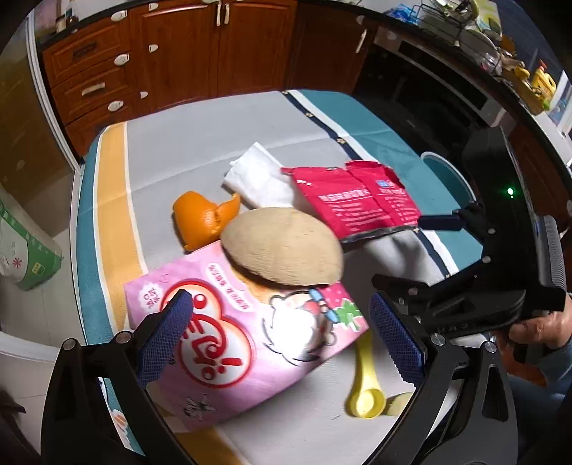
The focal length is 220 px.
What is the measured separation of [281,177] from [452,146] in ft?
2.207

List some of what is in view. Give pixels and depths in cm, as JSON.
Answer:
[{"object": "white napkin", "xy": [257, 179], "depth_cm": 22.3}, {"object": "matt woven tablecloth", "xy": [200, 143], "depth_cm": 27.0}, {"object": "tan melon rind", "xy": [282, 247], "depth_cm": 13.2}, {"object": "pink box", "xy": [247, 343], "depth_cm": 12.1}]

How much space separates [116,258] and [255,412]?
7.47 inches

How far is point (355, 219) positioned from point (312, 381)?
15.2cm

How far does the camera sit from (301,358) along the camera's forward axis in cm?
12.3

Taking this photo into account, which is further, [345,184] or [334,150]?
[334,150]

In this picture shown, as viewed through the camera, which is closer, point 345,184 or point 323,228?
point 323,228

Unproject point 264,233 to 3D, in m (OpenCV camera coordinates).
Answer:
(-0.010, 0.001, 0.139)

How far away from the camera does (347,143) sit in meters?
0.327

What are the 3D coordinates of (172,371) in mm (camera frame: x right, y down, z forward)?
(-65, 84, 102)

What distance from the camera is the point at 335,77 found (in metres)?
0.788

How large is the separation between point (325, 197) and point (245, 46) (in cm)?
107.3

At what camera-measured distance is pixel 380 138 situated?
362 mm

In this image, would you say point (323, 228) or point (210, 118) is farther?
point (210, 118)

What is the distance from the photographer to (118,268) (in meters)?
0.169

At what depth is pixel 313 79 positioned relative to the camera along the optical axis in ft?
2.958

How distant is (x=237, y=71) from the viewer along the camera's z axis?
35.31 inches

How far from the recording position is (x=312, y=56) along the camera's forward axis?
0.812 metres
